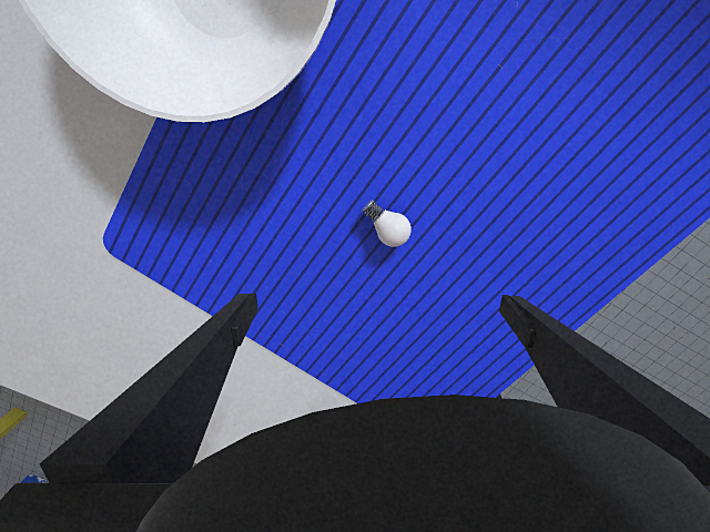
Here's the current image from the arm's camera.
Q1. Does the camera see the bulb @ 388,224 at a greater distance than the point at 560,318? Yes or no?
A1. no

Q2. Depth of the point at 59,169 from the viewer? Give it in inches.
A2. 10.3 in

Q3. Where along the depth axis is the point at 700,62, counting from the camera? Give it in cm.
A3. 21.5 cm

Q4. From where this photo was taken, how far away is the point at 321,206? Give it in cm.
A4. 26.1 cm

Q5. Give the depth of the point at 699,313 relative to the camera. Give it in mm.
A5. 1203 mm

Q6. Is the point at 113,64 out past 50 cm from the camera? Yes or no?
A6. no

